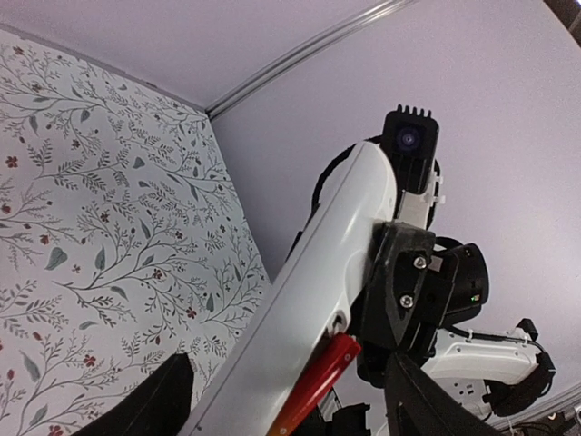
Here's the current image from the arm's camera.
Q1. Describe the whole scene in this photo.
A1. A white and black robot arm with a camera mounted on it is seen at a tilted angle, with a red rod-like object beside its white part. Behind it are a plain pale wall and a white surface decorated with leafy branches and small red flowers. Dark gripper fingers show along the bottom edge.

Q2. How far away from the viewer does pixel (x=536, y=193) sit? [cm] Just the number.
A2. 51.3

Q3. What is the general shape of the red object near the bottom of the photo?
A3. Long and rod-like

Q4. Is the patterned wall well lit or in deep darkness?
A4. Well lit

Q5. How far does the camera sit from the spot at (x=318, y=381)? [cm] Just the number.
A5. 8.5

